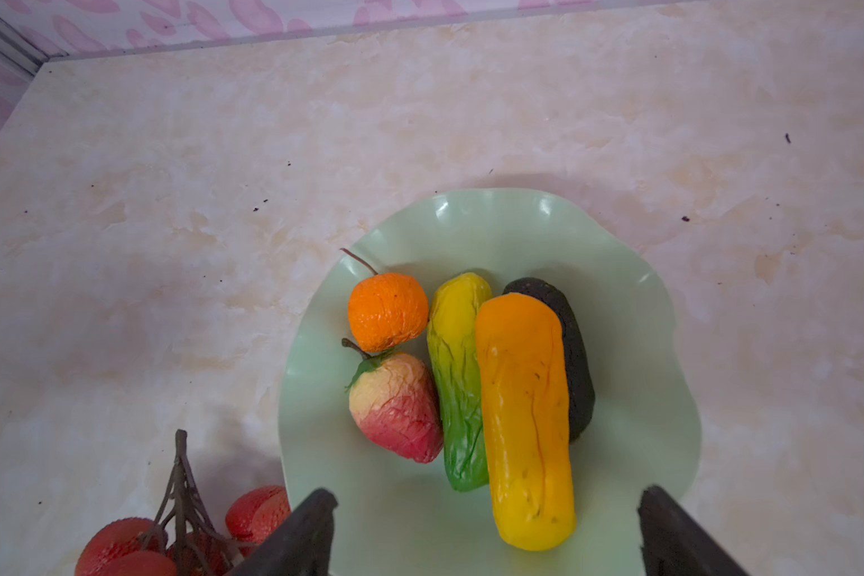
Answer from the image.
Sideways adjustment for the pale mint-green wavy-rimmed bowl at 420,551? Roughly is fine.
Close to 3 centimetres left.

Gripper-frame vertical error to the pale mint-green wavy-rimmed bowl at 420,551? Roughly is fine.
It's 12 centimetres down.

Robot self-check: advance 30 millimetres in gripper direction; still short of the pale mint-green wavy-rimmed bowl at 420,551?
yep

